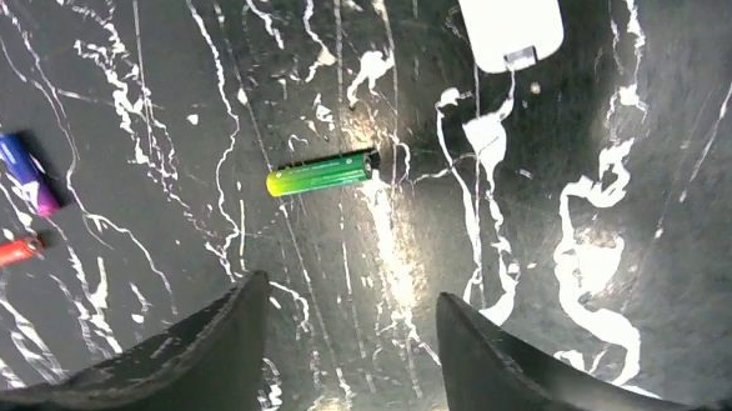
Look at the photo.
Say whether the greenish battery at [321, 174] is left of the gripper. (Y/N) Y
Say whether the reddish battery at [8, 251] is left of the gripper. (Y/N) Y
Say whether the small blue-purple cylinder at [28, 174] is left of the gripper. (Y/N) Y
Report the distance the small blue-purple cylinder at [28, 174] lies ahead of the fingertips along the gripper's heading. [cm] 10.3 cm
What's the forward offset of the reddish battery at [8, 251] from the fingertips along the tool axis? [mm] 91 mm
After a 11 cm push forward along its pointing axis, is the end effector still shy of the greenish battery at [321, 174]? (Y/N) N
